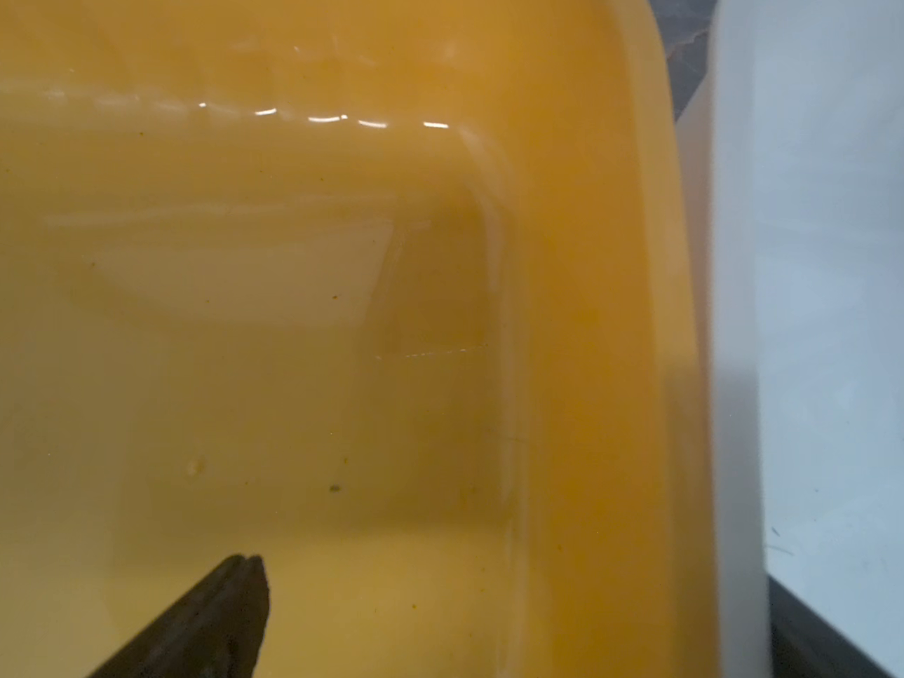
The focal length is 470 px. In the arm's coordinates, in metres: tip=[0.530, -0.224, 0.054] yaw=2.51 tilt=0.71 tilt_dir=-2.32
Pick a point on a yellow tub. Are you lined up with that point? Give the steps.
Yellow tub: pixel (249, 242)
Where the gripper would land if lowered straight down: (465, 530)
Offset right in the image: about -0.067 m
Offset up in the image: about 0.078 m
Image right, in the arm's axes = (cos(yaw), sin(yaw)) = (cos(2.51), sin(2.51)) = (-0.807, 0.590)
Image up, in the arm's axes = (-sin(yaw), cos(yaw)) = (-0.590, -0.807)
Move = offset right * image right + offset up * image up = -0.067 * (-0.807, 0.590) + 0.078 * (-0.590, -0.807) = (0.008, -0.102) m
Goal = tip + move = (0.530, -0.224) + (0.008, -0.102) = (0.538, -0.326) m
Length of the move = sqrt(0.008^2 + (-0.102)^2) = 0.102 m
Lined up (within 0.02 m)? 0.102 >= 0.02, so no
